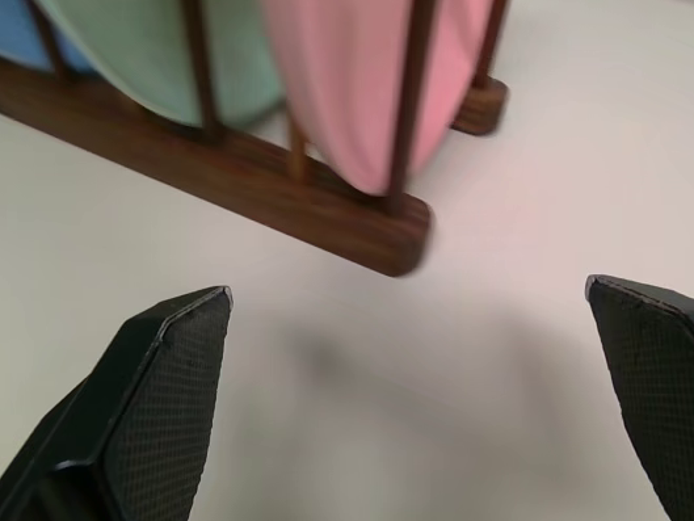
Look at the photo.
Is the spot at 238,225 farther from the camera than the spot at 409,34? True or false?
True
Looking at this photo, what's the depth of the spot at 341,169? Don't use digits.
Six inches
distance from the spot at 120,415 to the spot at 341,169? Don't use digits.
Four inches
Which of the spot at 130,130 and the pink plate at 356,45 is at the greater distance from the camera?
The spot at 130,130
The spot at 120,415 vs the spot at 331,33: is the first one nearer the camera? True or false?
True
